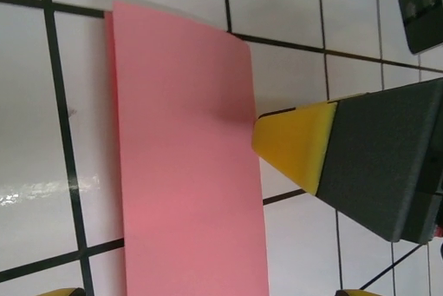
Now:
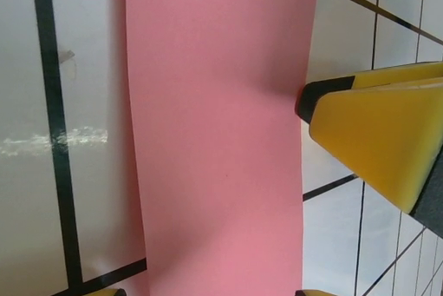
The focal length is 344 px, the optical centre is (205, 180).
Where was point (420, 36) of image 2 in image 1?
[383, 66]
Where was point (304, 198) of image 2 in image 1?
[265, 202]
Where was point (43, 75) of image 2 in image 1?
[59, 125]
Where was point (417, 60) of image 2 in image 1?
[384, 86]
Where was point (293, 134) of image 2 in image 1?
[248, 153]
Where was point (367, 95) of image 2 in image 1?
[264, 120]
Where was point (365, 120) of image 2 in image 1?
[265, 136]
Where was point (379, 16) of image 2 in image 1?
[328, 56]
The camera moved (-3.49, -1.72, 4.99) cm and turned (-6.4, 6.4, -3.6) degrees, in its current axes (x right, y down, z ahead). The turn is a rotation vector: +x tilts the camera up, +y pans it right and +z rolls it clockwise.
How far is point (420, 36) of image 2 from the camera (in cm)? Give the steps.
Same point in image 1: (383, 66)
Lens distortion: small
Without the rotation = (383, 66) rotated by (6.4, -6.4, 3.6) degrees = (351, 39)
Parallax in x = 351 - 420 = -69 px
Pixels from centre = 351 - 205 = 146 px
Depth = (focal length * move right - pixels from centre * move ahead) / parallax = (344 * (-3.49) - 146 * 4.99) / (-69) = (-1200.56 - 728.54) / (-69) = -1929.1 / (-69) = 28.0 cm
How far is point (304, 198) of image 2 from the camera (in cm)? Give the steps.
Same point in image 1: (265, 202)
Lens distortion: small
Without the rotation = (265, 202) rotated by (6.4, -6.4, 3.6) degrees = (226, 166)
Parallax in x = 226 - 304 = -78 px
Pixels from centre = 226 - 205 = 21 px
Depth = (focal length * move right - pixels from centre * move ahead) / parallax = (344 * (-3.49) - 21 * 4.99) / (-78) = (-1200.56 - 104.79) / (-78) = -1305.35 / (-78) = 16.7 cm
